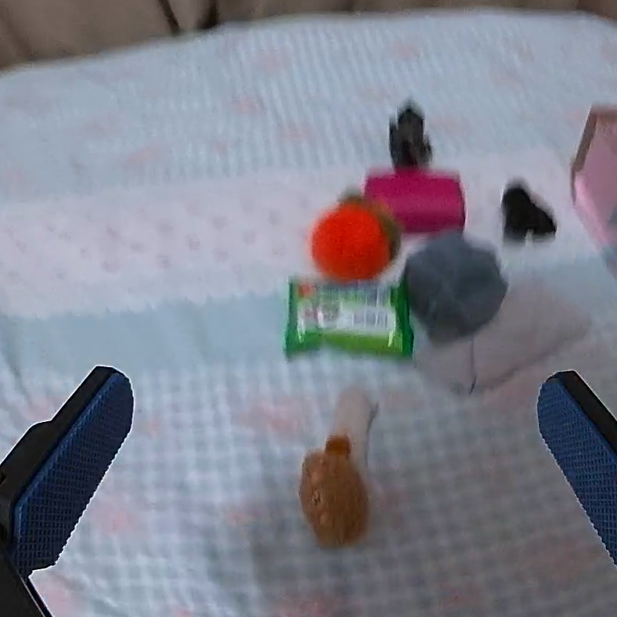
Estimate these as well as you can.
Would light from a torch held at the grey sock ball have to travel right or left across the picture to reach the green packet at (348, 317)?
left
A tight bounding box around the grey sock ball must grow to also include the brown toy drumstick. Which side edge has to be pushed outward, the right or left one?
left
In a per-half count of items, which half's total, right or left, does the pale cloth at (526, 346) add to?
right
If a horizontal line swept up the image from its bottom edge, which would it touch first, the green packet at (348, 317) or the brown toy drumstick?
the brown toy drumstick
